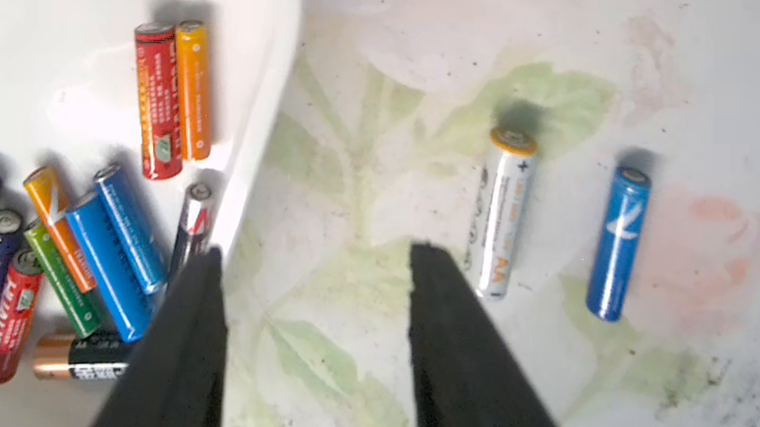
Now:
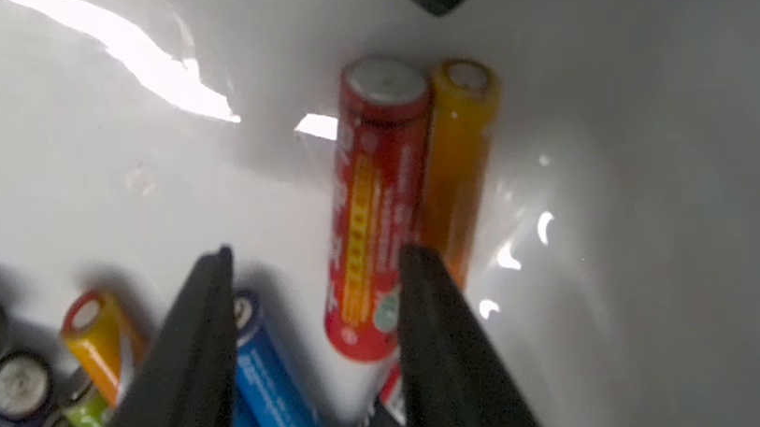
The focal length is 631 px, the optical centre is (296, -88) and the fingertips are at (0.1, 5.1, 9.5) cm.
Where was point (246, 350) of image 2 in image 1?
[105, 184]
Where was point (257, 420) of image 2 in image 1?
[111, 224]
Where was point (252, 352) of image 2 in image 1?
[110, 186]
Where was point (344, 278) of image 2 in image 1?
[143, 132]
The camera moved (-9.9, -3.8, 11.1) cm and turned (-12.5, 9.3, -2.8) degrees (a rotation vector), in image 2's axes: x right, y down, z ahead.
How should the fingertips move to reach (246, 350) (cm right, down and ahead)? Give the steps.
Same point in image 1: (105, 184)
Lens distortion: small
Without the rotation = (105, 184) rotated by (12.5, -9.3, 2.8) degrees = (-7, 32)
Shift in y = 32 - 350 = -318 px
Pixels from centre = 32 - (-88) = 120 px
Depth = (focal length * move down - pixels from centre * move ahead) / shift = (631 * (-3.8) - 120 * 11.1) / (-318) = (-2397.8 - 1332) / (-318) = -3729.8 / (-318) = 11.7 cm
Right of the camera ~ -0.9 cm
Down from the camera ~ 7.6 cm
Offset = (right, down, depth) - fingertips = (-0.9, 7.6, 11.7) - (0.1, 5.1, 9.5) = (-1.0, 2.5, 2.2) cm
Between the fingers? no
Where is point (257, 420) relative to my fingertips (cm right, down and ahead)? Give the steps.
Same point in image 1: (111, 224)
Lens distortion: small
Without the rotation = (111, 224) rotated by (12.5, -9.3, 2.8) degrees = (1, 69)
Shift in y = 69 - 420 = -351 px
Pixels from centre = 69 - (-88) = 157 px
Depth = (focal length * move down - pixels from centre * move ahead) / shift = (631 * (-3.8) - 157 * 11.1) / (-351) = (-2397.8 - 1742.7) / (-351) = -4140.5 / (-351) = 11.8 cm
Right of the camera ~ -0.7 cm
Down from the camera ~ 8.9 cm
Offset = (right, down, depth) - fingertips = (-0.7, 8.9, 11.8) - (0.1, 5.1, 9.5) = (-0.8, 3.8, 2.3) cm
Between the fingers? no
